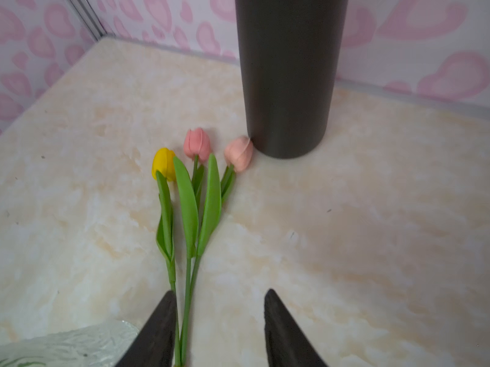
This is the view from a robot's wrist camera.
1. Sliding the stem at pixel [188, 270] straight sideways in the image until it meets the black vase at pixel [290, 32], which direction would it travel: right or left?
right
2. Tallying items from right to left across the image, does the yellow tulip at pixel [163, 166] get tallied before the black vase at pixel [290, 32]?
no
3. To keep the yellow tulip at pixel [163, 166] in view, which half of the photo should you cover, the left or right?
right
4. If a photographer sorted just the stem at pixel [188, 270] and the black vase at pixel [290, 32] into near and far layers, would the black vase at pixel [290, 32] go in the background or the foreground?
the foreground
